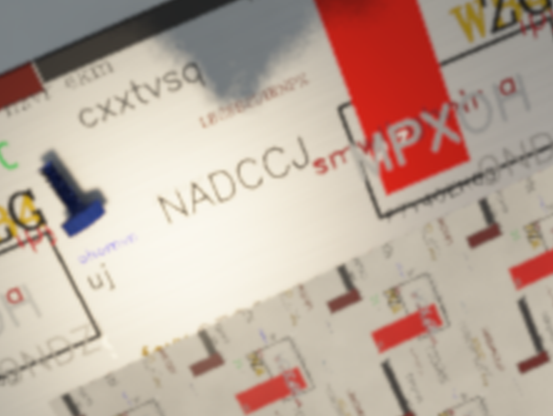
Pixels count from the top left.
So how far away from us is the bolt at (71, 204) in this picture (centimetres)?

Roughly 32.3 centimetres from the viewpoint.

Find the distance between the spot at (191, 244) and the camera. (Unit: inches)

13.6 inches from the camera.

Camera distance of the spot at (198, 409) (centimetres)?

Approximately 36.2 centimetres.

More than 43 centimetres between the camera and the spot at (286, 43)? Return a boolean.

false

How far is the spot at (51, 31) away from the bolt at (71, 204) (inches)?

~32.6 inches

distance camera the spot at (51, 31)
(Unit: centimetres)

Roughly 108.5 centimetres from the viewpoint.

